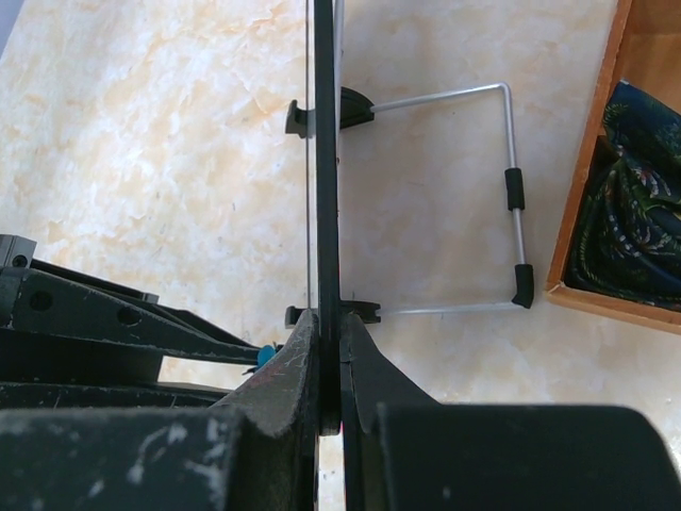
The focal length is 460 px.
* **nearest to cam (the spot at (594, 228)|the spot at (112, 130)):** spot at (594, 228)
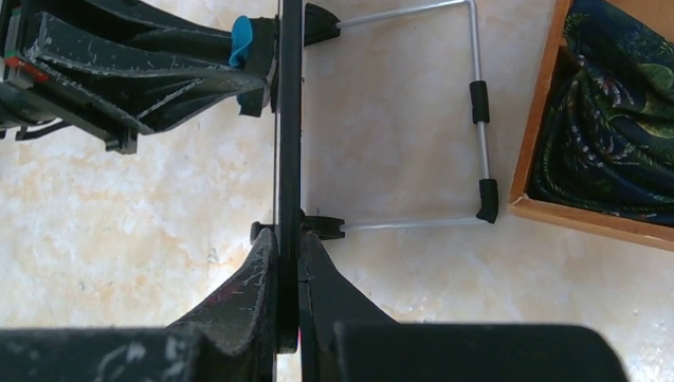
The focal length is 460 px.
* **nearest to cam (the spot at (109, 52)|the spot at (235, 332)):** spot at (235, 332)
